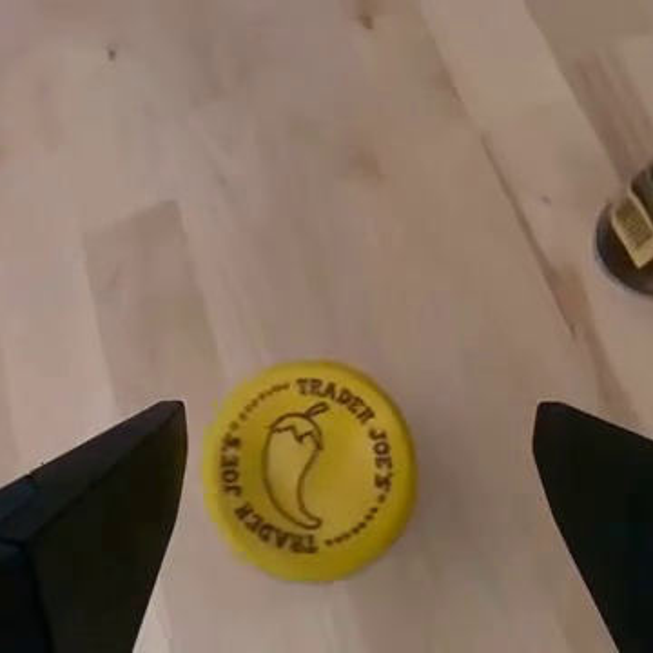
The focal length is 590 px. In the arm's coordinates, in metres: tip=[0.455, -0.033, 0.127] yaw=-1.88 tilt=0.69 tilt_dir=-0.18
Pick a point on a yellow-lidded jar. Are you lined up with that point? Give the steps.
Yellow-lidded jar: at (309, 467)
Where the gripper would land, going straight down: (366, 451)
Offset right in the image: about -0.013 m
Offset up in the image: about -0.003 m
Image right, in the arm's axes = (cos(yaw), sin(yaw)) = (cos(-1.88), sin(-1.88)) = (-0.304, -0.953)
Image up, in the arm's axes = (-sin(yaw), cos(yaw)) = (0.953, -0.304)
Move = offset right * image right + offset up * image up = -0.013 * (-0.304, -0.953) + (-0.003) * (0.953, -0.304) = (0.001, 0.013) m
Goal = tip + move = (0.455, -0.033) + (0.001, 0.013) = (0.456, -0.020) m
Distance to move = sqrt(0.001^2 + 0.013^2) = 0.013 m
Lined up (within 0.02 m)? 0.013 < 0.02, so yes
